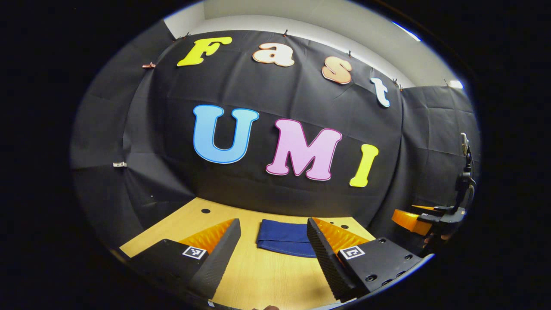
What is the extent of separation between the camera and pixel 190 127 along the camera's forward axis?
555 mm

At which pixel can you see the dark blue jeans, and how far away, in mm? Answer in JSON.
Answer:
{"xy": [284, 237], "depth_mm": 465}

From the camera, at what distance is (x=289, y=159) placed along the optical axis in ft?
2.011

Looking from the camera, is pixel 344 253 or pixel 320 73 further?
pixel 320 73

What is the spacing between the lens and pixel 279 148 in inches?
23.49

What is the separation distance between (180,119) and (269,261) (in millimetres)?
778

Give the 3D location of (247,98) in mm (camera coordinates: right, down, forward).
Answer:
(-120, -291, 543)

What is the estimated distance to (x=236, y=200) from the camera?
657 millimetres

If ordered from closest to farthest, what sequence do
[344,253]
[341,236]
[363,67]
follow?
[344,253], [341,236], [363,67]

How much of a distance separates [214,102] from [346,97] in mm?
628

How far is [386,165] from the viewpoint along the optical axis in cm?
63.8

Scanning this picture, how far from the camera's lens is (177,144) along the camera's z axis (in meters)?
0.573

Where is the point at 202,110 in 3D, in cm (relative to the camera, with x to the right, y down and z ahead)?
(-33.4, -24.7, 53.9)

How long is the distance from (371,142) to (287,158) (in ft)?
1.563

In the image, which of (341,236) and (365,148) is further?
(365,148)

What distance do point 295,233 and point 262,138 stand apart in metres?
0.490

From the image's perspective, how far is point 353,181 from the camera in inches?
25.27

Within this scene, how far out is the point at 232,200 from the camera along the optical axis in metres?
0.657

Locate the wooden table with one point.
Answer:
[267,275]
